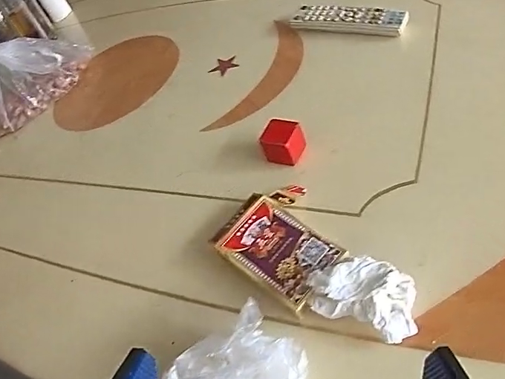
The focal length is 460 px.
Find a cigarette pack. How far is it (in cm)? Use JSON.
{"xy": [276, 253], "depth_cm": 34.6}
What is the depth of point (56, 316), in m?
0.40
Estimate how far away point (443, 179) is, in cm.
36.8
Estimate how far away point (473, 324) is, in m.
0.30
